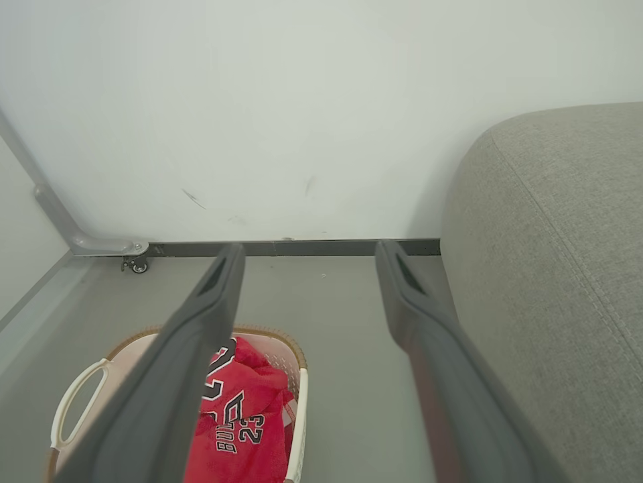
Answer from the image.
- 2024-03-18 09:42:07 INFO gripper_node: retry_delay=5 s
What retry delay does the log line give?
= The log line gives a retry delay of 5 s.
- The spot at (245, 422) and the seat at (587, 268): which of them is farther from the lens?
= spot at (245, 422)
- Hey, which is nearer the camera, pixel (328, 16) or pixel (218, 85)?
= pixel (328, 16)
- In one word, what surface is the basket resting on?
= Floor
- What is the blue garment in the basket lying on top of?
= The garment is red, not blue.
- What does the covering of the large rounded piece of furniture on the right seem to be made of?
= Woven fabric
